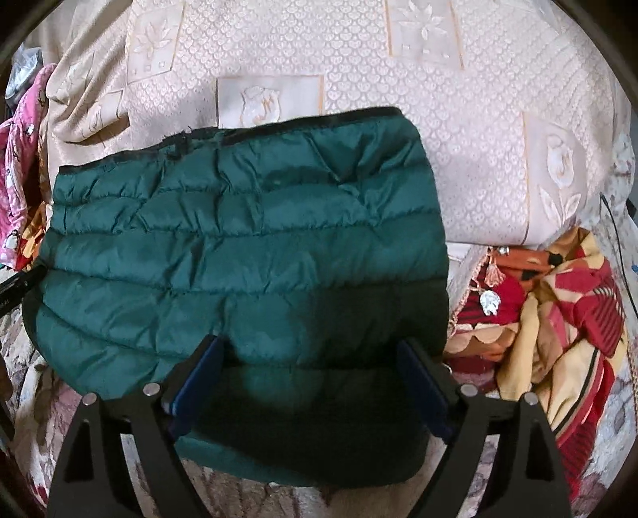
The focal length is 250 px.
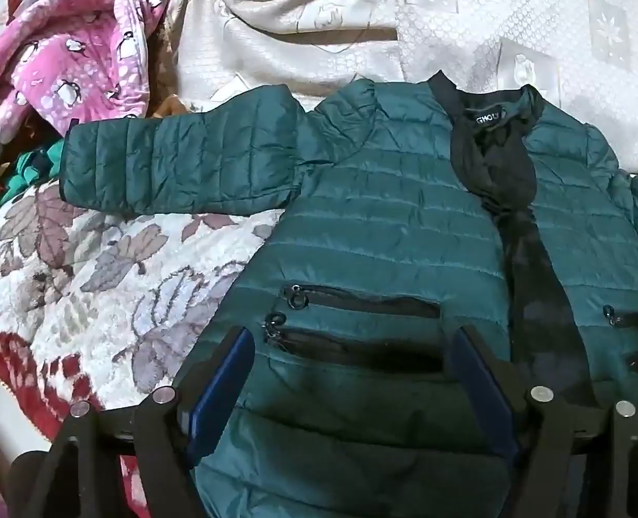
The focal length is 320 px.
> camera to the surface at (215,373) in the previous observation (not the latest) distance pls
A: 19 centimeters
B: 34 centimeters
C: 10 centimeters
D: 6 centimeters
C
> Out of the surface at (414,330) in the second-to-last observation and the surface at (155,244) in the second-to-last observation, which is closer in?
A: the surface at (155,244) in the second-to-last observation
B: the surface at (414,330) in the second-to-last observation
B
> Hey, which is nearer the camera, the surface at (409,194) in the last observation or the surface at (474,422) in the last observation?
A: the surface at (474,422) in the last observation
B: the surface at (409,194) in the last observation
A
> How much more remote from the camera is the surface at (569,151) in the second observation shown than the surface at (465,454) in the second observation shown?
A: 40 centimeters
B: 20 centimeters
B
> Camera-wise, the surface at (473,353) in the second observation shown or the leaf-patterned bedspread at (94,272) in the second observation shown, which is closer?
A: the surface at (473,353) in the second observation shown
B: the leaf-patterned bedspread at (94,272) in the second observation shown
A
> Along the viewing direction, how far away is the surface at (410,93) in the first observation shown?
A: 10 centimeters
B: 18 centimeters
B
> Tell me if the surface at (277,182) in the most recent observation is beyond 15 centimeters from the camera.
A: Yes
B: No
A
